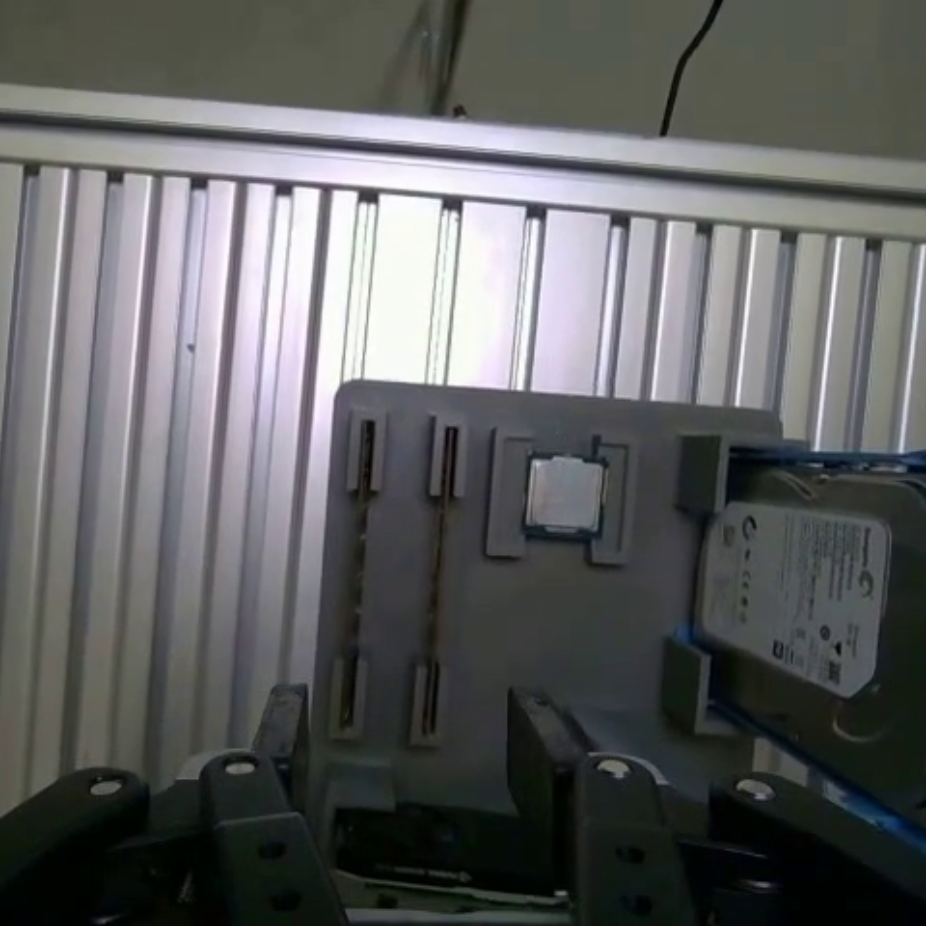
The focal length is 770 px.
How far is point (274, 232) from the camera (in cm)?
35.7
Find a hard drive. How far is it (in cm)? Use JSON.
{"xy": [830, 589], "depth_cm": 25.5}
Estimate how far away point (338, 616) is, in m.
0.35
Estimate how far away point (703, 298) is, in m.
0.35
